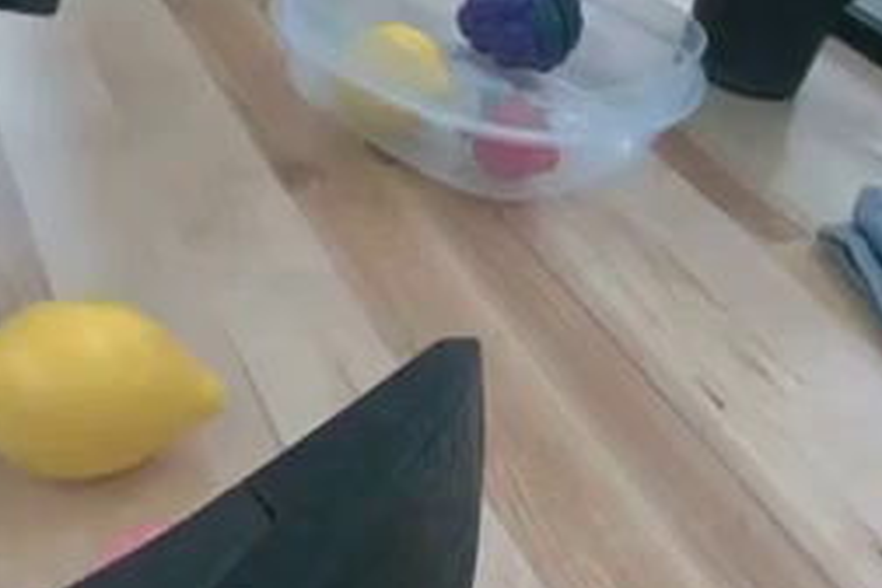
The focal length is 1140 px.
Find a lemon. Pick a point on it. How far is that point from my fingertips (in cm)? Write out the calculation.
Where the fingertips would meet: pixel (704, 375), depth ≈ 10.9 cm
Lemon: pixel (78, 386), depth ≈ 26.2 cm
Ahead = object depth - fingertip depth = 26.2 - 10.9 = 15.3 cm
Right of the fingertips ≈ -13.0 cm
Down from the fingertips ≈ 2.9 cm
Total distance = sqrt(ahead^2 + right^2 + down^2) = sqrt(15.3^2 + (-13.0)^2 + 2.9^2) = 20.3 cm
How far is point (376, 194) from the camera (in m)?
0.430
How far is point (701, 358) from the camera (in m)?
0.389
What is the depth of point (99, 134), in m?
0.419
